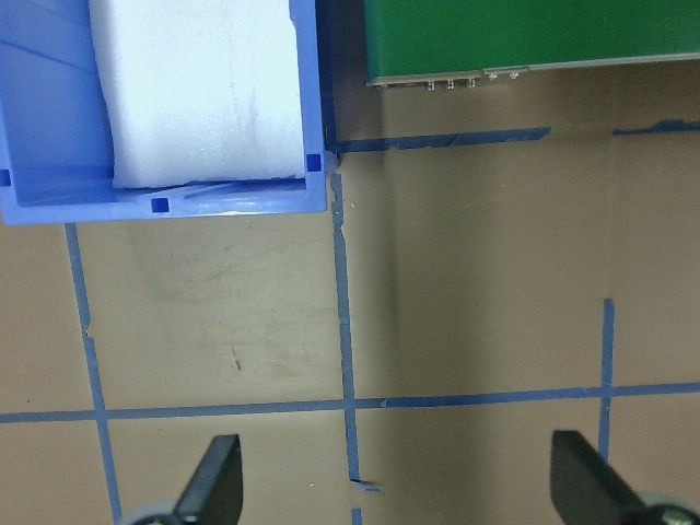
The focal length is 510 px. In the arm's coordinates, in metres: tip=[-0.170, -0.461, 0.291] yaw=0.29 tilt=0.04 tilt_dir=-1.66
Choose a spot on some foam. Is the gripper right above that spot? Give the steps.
Foam: pixel (200, 76)
Where the gripper would land: (374, 277)
Gap right in the picture ≈ -0.134 m
Gap up in the picture ≈ 0.169 m
Picture right, in the arm's axes = (cos(yaw), sin(yaw)) = (cos(0.29), sin(0.29)) = (0.958, 0.286)
Picture up, in the arm's axes = (-sin(yaw), cos(yaw)) = (-0.286, 0.958)
Move = gap right × picture right + gap up × picture up = -0.134 × (0.958, 0.286) + 0.169 × (-0.286, 0.958) = (-0.177, 0.124) m
Target = tip + move = (-0.170, -0.461) + (-0.177, 0.124) = (-0.347, -0.337) m
Length of the move = √((-0.177)² + 0.124²) = 0.216 m
Lined up (within 0.02 m)? 0.216 ≥ 0.02, so no
